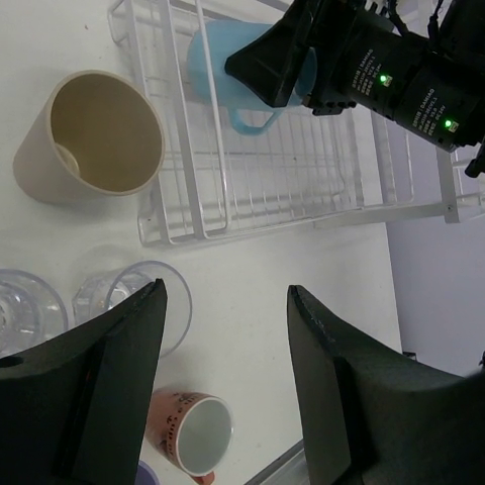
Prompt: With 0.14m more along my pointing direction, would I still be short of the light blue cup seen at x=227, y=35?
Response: yes

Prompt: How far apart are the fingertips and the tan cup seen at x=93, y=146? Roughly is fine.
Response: 26cm in a straight line.

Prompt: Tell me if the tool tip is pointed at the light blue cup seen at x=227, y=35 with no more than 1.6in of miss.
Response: yes

